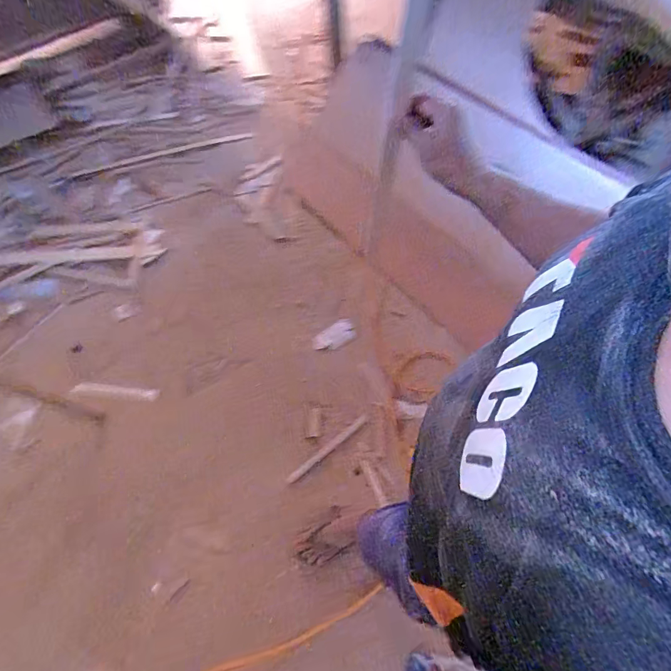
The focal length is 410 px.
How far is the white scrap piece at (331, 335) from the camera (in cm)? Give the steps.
Edge pixels: (314, 349), (352, 323)
Physical size ≈ 18.0 cm
Apparent size = √((352 - 314)² + (349 - 323)²) = 46 px
Distance from the camera = focal length · physical size / apparent size = 410 · 18.0 / 46 = 160.4 cm
